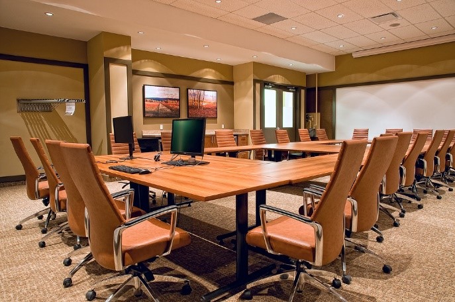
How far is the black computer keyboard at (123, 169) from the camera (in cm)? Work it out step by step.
Endpoints: (109, 166), (140, 171)
Real size ≈ 28.1 cm
Size in the image = √((140 − 109)² + (171 − 166)²) = 31 px
Focal length ≈ 320 px
Depth = focal length × real size / size in the image = 320 × 28.1 / 31 = 290.1 cm
